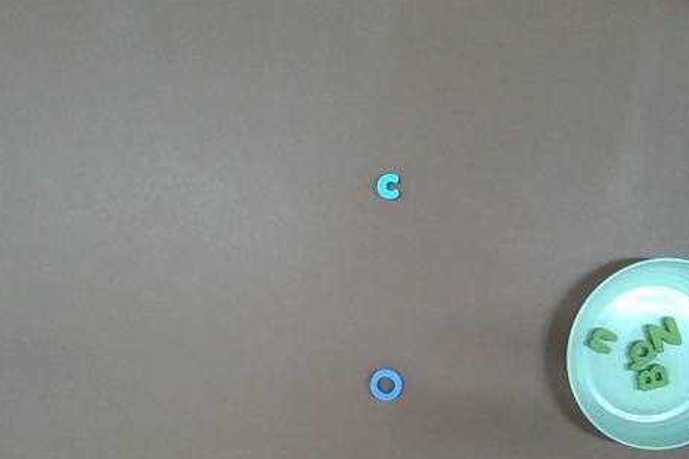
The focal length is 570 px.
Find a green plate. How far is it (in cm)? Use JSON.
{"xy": [661, 344], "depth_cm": 59.3}
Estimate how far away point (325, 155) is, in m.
0.571
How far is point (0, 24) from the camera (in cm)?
54.7
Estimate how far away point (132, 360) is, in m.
0.584
